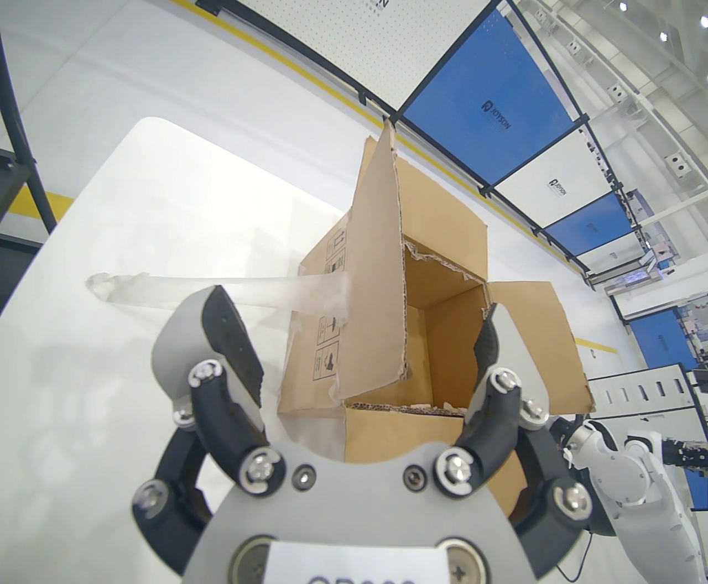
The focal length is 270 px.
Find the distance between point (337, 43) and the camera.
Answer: around 5.7 ft
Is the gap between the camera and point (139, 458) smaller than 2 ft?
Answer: yes
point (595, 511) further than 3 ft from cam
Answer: yes
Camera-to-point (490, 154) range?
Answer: around 8.6 ft
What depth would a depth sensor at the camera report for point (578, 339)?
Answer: around 10.4 ft
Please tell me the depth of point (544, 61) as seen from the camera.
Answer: around 6.0 ft
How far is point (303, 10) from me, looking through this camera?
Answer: around 5.1 ft
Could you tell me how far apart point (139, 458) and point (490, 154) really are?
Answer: around 10.6 ft
